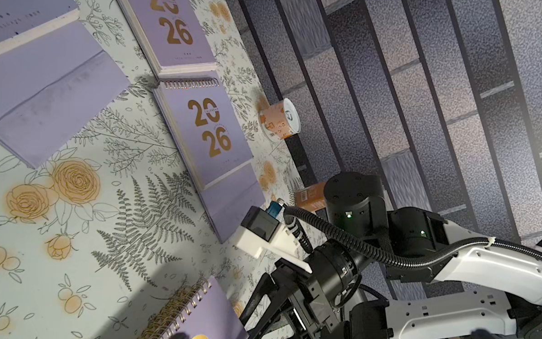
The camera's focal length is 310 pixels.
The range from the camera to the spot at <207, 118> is 48.7 cm.
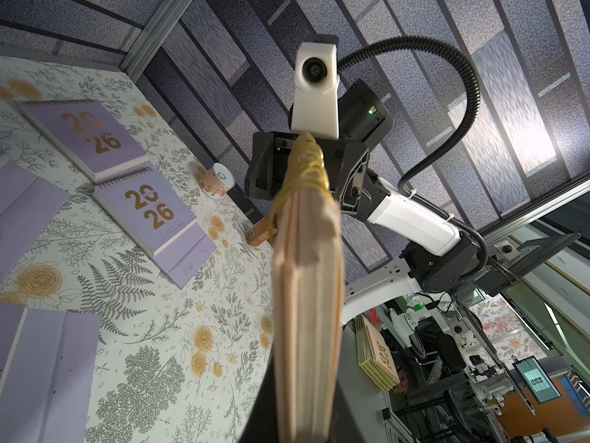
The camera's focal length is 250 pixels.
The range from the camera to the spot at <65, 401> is 27.2 cm.
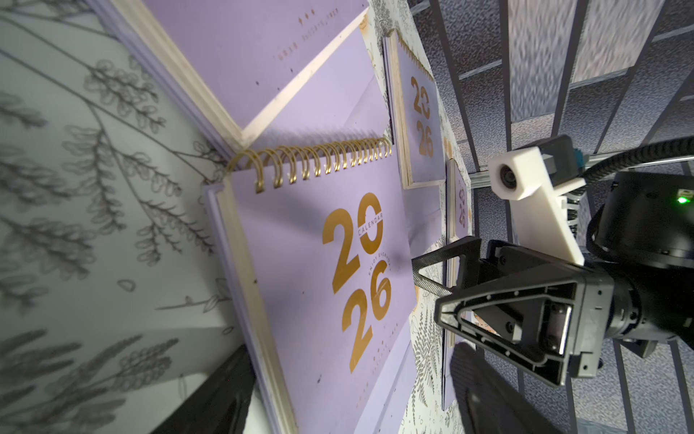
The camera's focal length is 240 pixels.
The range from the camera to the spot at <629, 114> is 50.9 cm.
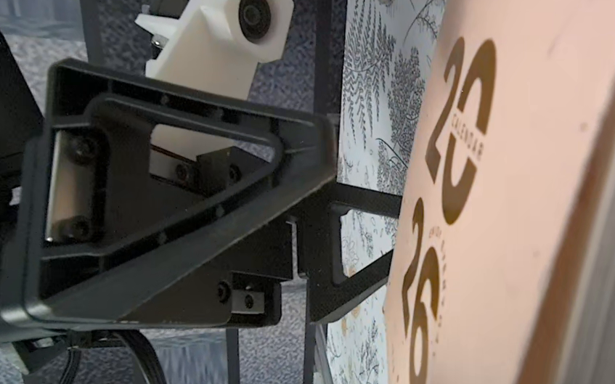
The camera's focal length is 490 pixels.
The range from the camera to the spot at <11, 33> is 43.8 cm.
